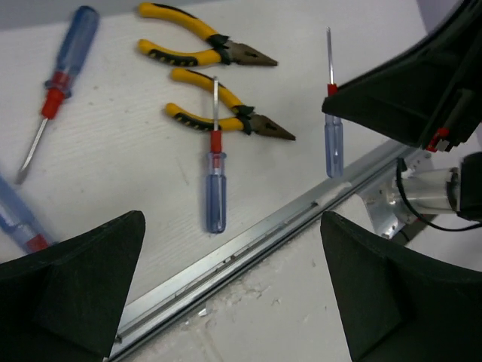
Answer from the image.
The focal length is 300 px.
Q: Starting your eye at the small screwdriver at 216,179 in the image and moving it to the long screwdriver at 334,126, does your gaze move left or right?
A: right
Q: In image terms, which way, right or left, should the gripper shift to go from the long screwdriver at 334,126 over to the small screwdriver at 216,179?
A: left
